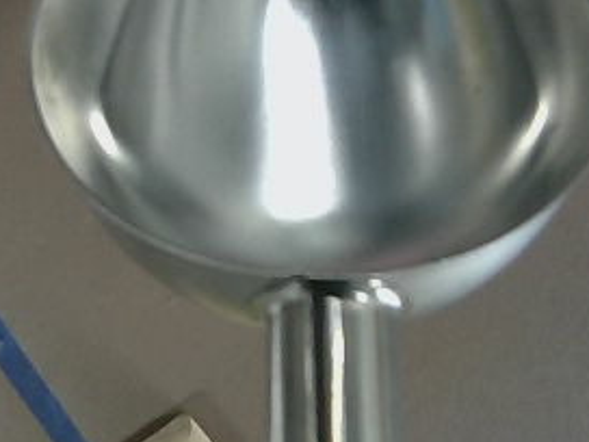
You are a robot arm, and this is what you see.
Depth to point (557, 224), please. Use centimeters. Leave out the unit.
37.4
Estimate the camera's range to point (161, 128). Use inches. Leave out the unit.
5.0
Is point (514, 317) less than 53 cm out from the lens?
yes
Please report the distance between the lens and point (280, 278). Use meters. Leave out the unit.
0.117
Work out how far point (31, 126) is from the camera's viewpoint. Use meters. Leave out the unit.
0.338
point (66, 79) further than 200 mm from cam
no
